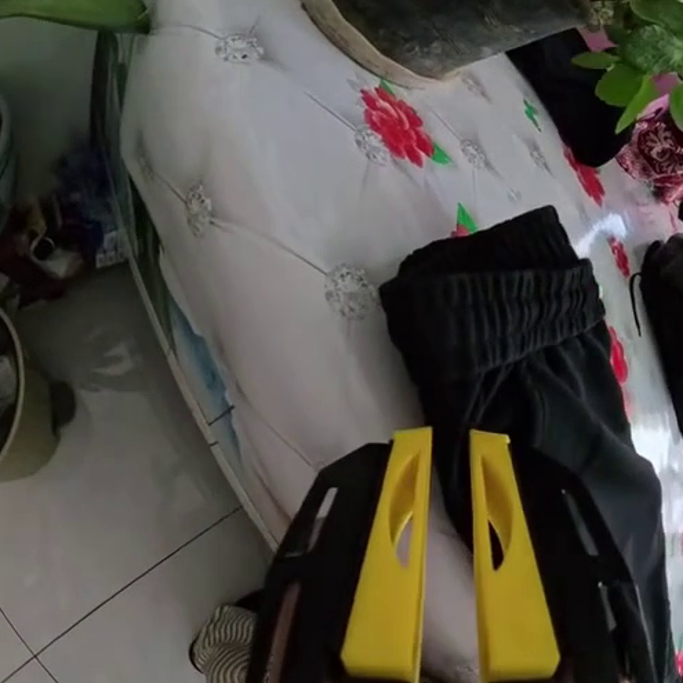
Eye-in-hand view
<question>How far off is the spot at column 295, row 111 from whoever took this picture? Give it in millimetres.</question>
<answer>roughly 265 mm</answer>
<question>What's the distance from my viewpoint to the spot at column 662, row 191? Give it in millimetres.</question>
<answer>roughly 883 mm</answer>
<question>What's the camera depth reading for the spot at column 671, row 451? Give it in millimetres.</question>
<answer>roughly 537 mm</answer>
